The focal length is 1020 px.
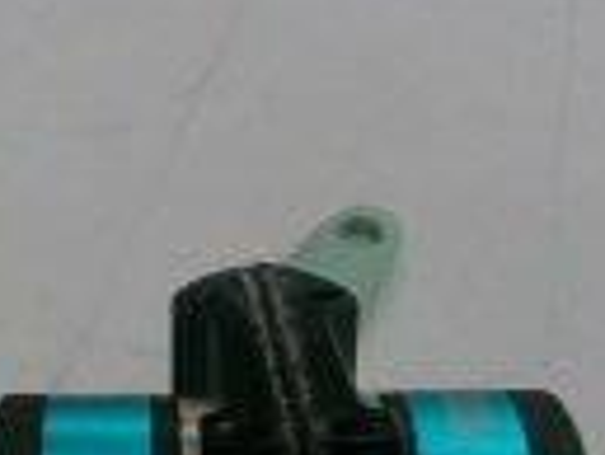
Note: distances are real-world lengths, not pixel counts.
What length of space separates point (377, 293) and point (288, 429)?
0.347ft

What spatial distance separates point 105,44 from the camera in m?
0.24

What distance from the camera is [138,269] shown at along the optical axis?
0.19 m

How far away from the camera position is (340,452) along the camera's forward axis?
0.08 meters

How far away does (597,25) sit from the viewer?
0.25 metres

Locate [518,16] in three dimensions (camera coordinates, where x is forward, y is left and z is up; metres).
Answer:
(0.248, -0.048, 0.048)

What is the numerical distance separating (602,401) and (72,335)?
88 millimetres

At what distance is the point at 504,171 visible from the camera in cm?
20.9

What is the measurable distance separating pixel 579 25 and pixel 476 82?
33 millimetres

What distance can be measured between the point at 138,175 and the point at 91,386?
0.05m

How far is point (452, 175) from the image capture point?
207 mm

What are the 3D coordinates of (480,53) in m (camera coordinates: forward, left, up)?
(0.238, -0.038, 0.038)

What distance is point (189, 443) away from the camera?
81mm

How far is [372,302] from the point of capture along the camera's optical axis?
18.2 centimetres

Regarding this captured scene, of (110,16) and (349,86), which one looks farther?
(110,16)

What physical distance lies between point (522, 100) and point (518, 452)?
0.15 m

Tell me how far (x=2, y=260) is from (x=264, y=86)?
7.3 cm

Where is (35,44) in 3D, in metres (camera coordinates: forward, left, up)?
(0.241, 0.064, 0.044)

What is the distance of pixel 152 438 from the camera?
8.2 centimetres
